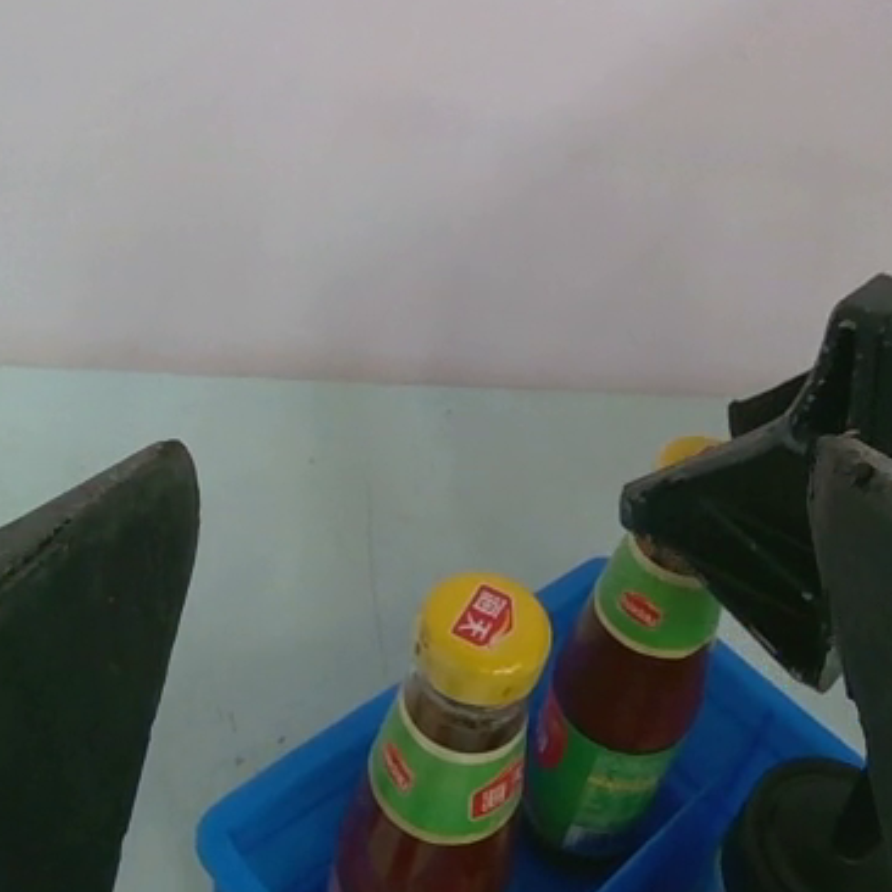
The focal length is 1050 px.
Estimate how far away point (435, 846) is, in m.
0.271
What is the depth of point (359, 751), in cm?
34.7
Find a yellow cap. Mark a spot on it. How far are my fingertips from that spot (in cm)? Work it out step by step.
Where the fingertips would meet: pixel (503, 466), depth ≈ 14.9 cm
Yellow cap: pixel (483, 630), depth ≈ 24.8 cm
Forward = object depth − fingertip depth = 24.8 − 14.9 = 9.9 cm
Right of the fingertips ≈ -0.6 cm
Down from the fingertips ≈ 5.1 cm
Distance = √(forward² + right² + down²) = √(9.9² + (-0.6)² + 5.1²) = 11.2 cm
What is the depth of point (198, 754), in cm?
41.7
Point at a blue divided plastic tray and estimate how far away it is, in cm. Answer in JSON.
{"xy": [269, 827], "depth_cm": 32.2}
